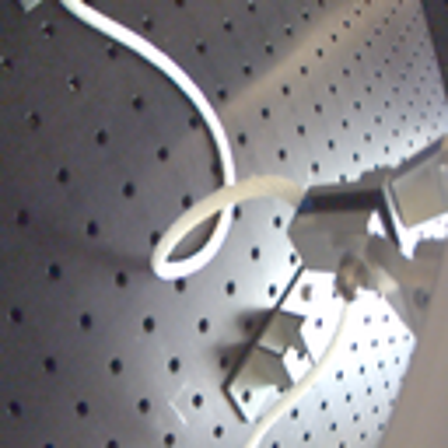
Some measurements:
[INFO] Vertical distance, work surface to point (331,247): 10.2 cm
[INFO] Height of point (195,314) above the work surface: 0.0 cm
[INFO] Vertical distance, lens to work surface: 17.8 cm
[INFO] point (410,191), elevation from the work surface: 12.5 cm
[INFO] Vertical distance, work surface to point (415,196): 12.7 cm
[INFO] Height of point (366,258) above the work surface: 11.9 cm
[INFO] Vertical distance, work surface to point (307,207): 8.6 cm
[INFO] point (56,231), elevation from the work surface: 0.0 cm
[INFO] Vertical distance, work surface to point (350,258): 11.2 cm
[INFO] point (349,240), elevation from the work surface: 11.1 cm
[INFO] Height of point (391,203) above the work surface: 11.9 cm
